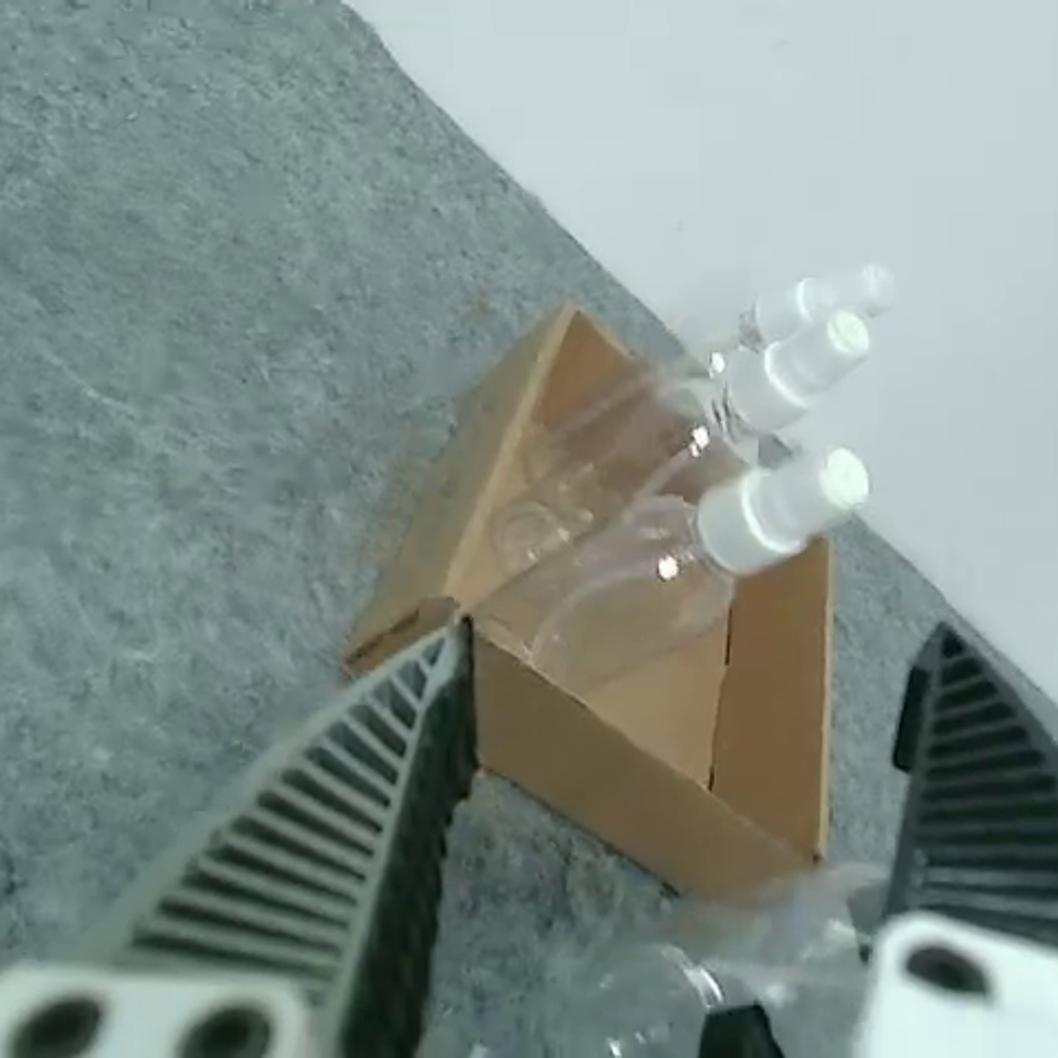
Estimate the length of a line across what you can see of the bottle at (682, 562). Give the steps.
Real size ≈ 3.8 cm
Endpoints: (642, 498), (717, 617)
Size in pixels = √((717 − 642)² + (617 − 498)²) = 141 px
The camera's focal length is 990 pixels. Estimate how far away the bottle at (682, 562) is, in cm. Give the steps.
Distance from the camera = focal length × real size ÷ size in pixels = 990 × 3.8 ÷ 141 = 26.7 cm
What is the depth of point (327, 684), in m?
0.279
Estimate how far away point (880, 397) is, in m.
0.535
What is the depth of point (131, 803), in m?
0.228
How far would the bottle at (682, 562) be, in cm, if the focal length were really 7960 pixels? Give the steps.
Distance from the camera = focal length × real size ÷ size in pixels = 7960 × 3.8 ÷ 141 = 214.5 cm
